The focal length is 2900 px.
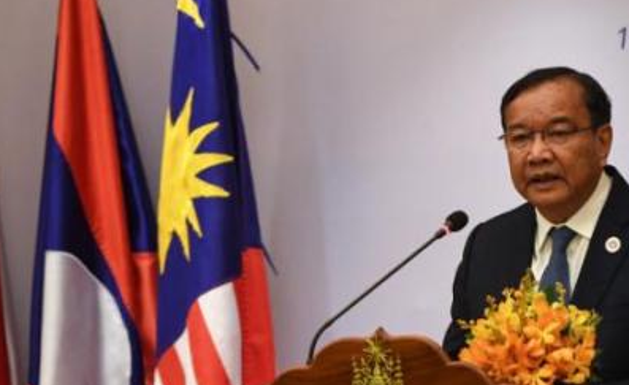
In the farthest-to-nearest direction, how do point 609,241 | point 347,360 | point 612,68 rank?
point 612,68, point 609,241, point 347,360

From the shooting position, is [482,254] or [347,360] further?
[482,254]

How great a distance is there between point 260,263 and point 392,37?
888 millimetres

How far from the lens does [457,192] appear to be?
347 inches

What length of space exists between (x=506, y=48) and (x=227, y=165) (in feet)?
3.09

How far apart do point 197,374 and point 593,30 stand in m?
1.54

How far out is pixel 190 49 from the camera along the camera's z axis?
868 cm

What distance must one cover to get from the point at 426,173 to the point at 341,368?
4644 millimetres

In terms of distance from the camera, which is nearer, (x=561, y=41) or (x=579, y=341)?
(x=579, y=341)

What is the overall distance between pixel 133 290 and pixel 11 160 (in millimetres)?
1105

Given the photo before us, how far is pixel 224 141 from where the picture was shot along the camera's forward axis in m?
8.50

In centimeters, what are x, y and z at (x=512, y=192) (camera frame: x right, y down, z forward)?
(59, 0, 870)

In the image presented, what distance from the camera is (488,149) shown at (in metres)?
8.77

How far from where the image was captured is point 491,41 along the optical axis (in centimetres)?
878

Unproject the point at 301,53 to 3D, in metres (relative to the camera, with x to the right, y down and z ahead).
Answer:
(-0.04, -0.44, 9.21)

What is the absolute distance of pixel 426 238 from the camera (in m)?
8.88

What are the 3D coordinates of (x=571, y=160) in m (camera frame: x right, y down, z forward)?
(0.53, -0.07, 6.04)

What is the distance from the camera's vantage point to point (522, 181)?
20.0ft

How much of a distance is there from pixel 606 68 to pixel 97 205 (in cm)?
163

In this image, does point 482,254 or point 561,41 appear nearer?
point 482,254

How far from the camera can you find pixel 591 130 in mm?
6088

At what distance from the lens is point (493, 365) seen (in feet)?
14.3

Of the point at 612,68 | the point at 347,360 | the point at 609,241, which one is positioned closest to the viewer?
the point at 347,360
